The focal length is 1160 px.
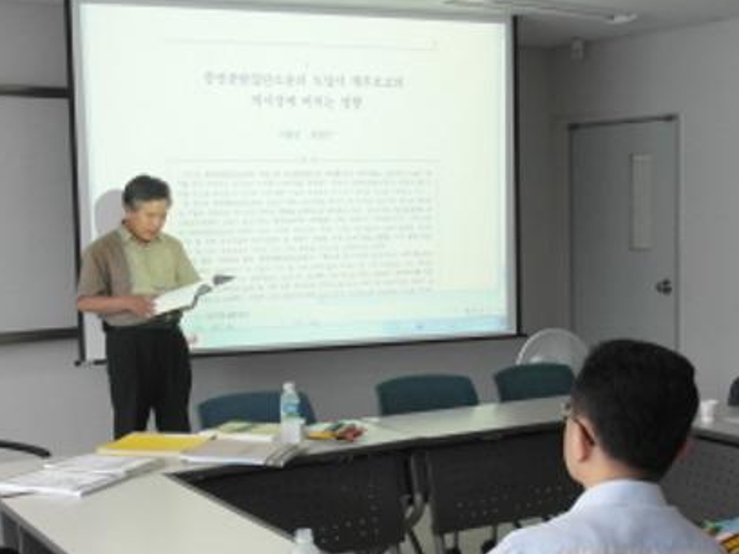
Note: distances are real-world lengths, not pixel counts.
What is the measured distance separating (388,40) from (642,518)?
4.98 metres

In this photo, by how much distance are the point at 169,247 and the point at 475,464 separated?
1973 mm

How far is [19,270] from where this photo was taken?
6.20 m

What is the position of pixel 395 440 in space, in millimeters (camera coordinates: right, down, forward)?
(97, 578, 4103)

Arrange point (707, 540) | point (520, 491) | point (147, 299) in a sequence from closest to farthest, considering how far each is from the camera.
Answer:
point (707, 540) < point (520, 491) < point (147, 299)

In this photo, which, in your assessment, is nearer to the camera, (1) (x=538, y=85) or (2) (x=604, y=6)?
(2) (x=604, y=6)

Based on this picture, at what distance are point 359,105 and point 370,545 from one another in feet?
9.41

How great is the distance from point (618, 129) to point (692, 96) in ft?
2.31

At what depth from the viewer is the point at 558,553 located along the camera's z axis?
154 centimetres

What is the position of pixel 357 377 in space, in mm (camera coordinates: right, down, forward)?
(-62, 610, 7088)

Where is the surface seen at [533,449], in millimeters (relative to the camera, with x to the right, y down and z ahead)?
(629, 663, 4398)

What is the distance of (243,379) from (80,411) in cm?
89

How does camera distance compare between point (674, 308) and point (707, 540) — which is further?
point (674, 308)

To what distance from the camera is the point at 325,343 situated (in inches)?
248

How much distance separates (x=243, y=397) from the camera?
4.75m

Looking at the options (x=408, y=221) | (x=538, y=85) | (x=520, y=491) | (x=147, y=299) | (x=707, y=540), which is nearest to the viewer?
(x=707, y=540)

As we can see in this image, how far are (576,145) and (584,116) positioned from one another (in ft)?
0.73

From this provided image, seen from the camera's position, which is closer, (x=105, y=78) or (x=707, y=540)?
(x=707, y=540)

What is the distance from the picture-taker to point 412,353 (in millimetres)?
7226

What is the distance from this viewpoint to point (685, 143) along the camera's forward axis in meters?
6.94

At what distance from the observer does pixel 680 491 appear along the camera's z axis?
4.28m

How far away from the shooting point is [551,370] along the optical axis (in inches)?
206

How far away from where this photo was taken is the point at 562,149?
8.03 meters
